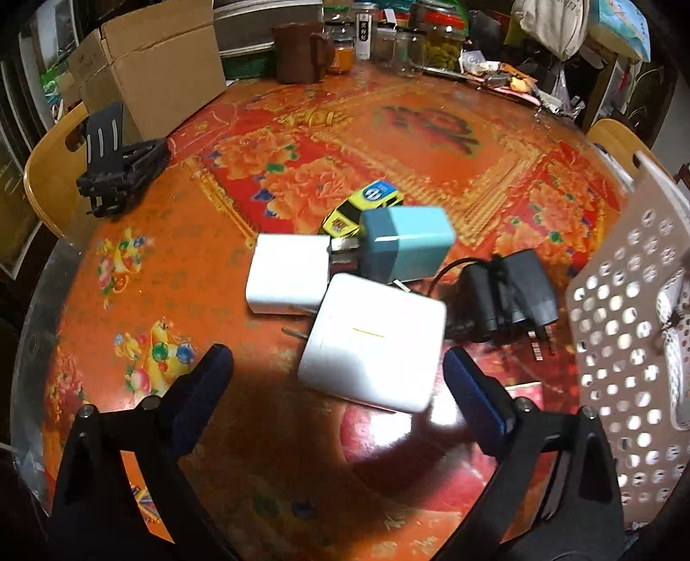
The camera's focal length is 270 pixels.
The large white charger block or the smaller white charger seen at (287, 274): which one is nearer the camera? It looks like the large white charger block is nearer.
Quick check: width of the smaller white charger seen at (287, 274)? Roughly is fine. Maybe 0.04 m.
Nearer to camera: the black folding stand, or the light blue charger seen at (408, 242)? The light blue charger is the nearer one.
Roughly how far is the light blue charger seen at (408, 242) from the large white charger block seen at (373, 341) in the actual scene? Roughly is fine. I get 0.05 m.
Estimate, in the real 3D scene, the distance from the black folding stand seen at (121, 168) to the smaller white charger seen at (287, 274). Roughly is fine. It comes to 0.21 m.
